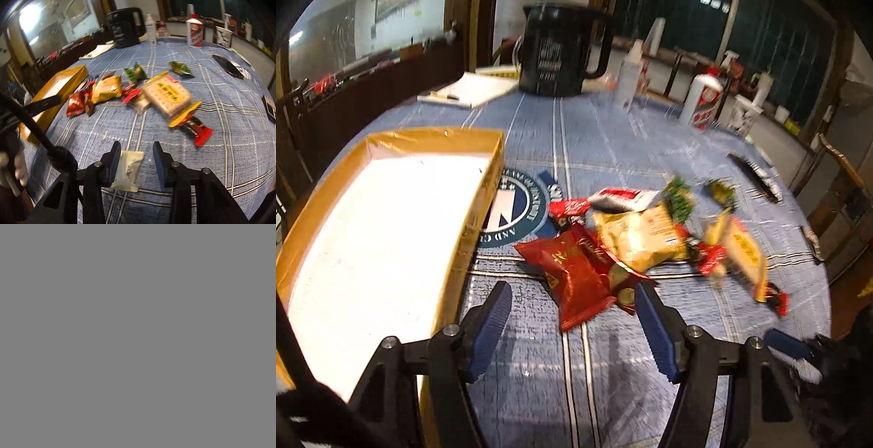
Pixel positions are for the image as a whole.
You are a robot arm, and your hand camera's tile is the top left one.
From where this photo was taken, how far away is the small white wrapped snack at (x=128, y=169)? 12.7 centimeters.
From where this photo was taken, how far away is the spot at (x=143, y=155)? 13.9 centimeters.
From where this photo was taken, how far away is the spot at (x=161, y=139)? 14.8 centimeters.
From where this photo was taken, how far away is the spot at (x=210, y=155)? 11.6 centimeters.
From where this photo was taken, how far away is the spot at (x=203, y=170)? 6.2 centimeters.
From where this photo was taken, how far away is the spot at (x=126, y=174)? 12.4 centimeters.
